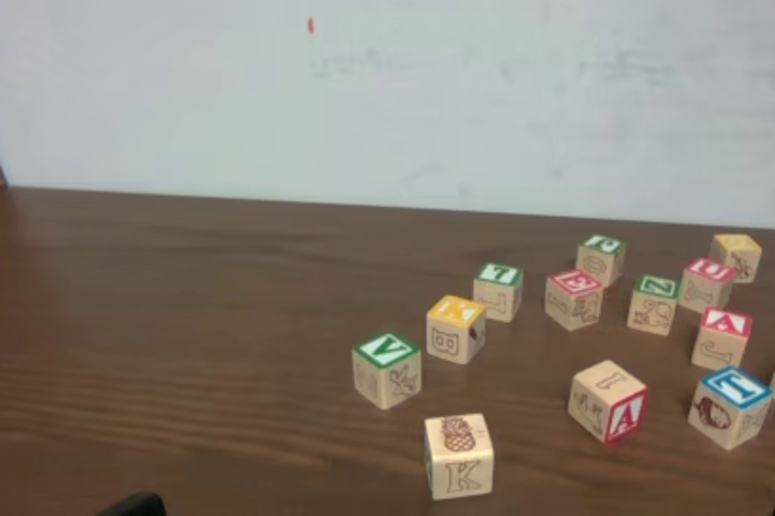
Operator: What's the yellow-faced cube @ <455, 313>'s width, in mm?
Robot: 37 mm
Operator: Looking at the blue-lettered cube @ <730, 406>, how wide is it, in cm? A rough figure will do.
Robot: 4 cm
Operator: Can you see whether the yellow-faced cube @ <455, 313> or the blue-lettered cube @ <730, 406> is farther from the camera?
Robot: the yellow-faced cube
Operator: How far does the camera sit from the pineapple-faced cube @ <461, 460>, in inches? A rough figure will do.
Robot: 12 in
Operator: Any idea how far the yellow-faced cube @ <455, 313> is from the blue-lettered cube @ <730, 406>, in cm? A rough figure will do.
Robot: 17 cm
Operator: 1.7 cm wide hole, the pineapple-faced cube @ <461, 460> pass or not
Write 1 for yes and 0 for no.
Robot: 0
